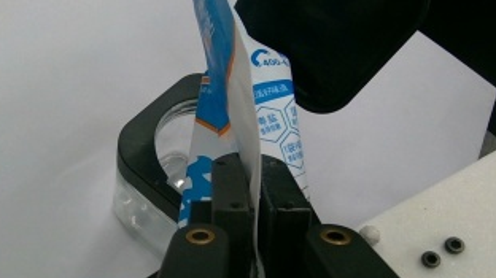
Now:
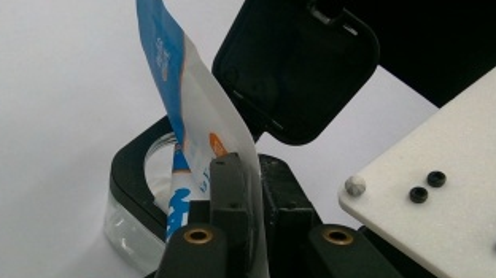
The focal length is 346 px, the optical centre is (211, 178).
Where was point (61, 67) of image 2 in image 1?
[60, 31]
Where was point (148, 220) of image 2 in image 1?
[160, 200]
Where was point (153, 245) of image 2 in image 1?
[165, 225]
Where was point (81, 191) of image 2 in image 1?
[88, 167]
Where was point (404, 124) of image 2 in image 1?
[432, 88]
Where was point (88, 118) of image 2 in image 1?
[92, 87]
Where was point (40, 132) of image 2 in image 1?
[41, 104]
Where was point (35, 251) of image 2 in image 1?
[42, 232]
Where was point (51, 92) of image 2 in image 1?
[51, 60]
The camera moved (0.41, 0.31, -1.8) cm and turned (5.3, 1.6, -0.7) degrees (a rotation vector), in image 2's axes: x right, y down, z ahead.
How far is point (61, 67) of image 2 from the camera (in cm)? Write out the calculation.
Same point in image 1: (60, 31)
Lens distortion: small
With the camera's turn undone = (60, 31) rotated by (-5.3, -1.6, 0.7) degrees = (55, 64)
Shift in x = 55 - 61 = -6 px, too small to triangulate
Depth by eye ≈ 29.6 cm
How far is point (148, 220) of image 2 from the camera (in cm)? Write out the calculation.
Same point in image 1: (160, 200)
Lens distortion: small
With the camera's turn undone = (160, 200) rotated by (-5.3, -1.6, 0.7) degrees = (149, 232)
Shift in y = 232 - 220 = 12 px
Pixels from centre = 232 - 178 = 54 px
Depth = (focal length · move down - pixels from centre · move ahead) / shift = (346 · 0.31 - 54 · (-1.8)) / 12 = (107.26 - (-97.2)) / 12 = 204.46 / 12 = 17.0 cm
